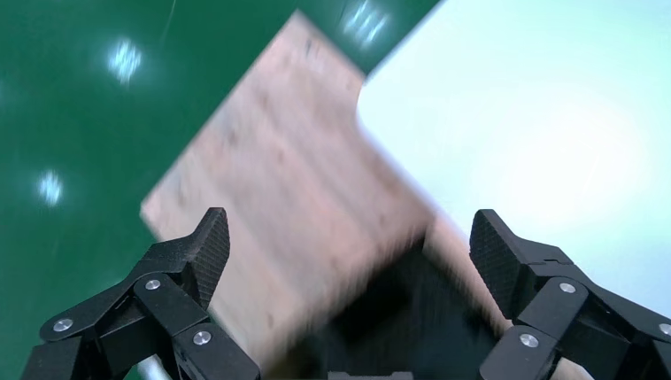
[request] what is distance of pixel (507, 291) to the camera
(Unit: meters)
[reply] The camera is 0.129 m from pixel (507, 291).
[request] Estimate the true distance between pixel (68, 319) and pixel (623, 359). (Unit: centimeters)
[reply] Roughly 13.8 cm.
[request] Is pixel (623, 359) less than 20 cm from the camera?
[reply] yes
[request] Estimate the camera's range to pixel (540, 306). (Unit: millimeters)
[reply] Somewhere near 96 mm.
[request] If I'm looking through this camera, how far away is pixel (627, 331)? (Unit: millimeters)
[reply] I'd say 95 mm.
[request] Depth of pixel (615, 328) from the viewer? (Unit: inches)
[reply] It's 3.9 in away.
